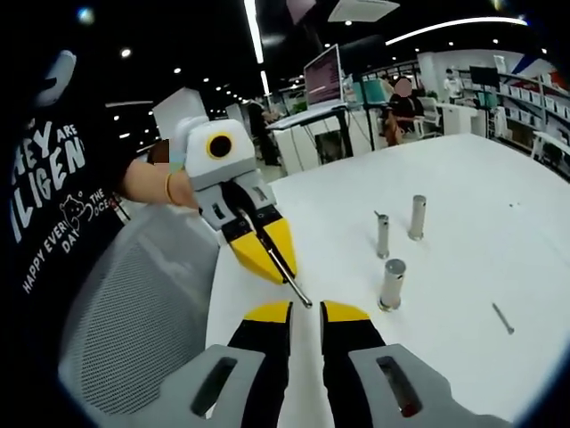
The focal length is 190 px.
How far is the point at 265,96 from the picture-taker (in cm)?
425.3

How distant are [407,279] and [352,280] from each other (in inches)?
2.80

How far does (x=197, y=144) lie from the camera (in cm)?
15.1

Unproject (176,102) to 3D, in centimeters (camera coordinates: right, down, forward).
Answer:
(-251.1, -241.1, 278.8)

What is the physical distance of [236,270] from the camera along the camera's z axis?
0.293 m

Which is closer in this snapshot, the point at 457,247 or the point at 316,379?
the point at 316,379

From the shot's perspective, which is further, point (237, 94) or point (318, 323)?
point (237, 94)

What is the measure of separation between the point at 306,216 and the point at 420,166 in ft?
1.149

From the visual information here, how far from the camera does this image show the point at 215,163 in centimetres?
17.0

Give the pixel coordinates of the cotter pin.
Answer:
(300,292)

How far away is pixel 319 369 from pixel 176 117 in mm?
4378

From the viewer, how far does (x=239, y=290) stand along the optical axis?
0.255 meters

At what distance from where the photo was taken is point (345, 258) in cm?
25.5

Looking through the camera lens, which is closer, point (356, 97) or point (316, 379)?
point (316, 379)

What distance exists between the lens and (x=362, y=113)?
1.779m

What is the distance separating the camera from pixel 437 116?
7.626ft

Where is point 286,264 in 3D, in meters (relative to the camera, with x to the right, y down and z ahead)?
(-0.008, 0.034, 0.133)

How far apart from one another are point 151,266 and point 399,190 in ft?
1.598
